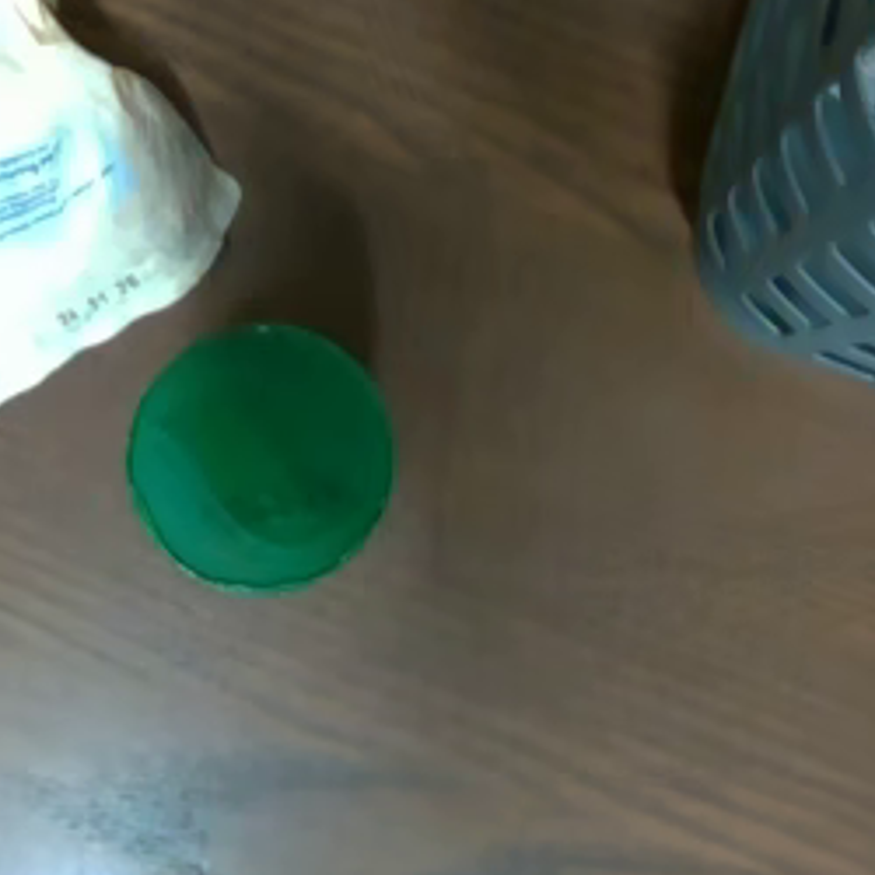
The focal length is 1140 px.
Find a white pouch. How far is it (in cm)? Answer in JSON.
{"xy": [8, 194], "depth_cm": 32.9}
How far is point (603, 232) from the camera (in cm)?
38.6
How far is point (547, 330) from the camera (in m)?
0.376
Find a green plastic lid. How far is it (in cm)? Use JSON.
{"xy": [260, 428], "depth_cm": 27.7}
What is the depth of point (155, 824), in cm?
33.0
